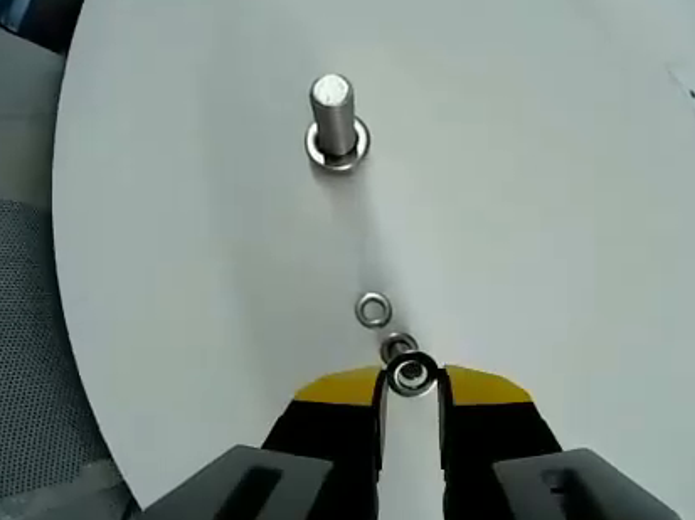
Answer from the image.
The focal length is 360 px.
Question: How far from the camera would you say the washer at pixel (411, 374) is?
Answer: Approx. 0.124 m.

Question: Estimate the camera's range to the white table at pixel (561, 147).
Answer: Approx. 0.198 m.

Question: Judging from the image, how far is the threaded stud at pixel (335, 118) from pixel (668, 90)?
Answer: Approx. 0.322 m.

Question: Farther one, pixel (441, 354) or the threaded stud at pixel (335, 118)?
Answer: Pixel (441, 354).

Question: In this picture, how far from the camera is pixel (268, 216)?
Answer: Approx. 0.200 m.

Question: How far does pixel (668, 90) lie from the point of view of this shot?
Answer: Approx. 0.201 m.

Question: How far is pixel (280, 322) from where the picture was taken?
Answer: Approx. 0.193 m.

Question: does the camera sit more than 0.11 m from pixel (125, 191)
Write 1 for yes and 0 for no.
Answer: 1

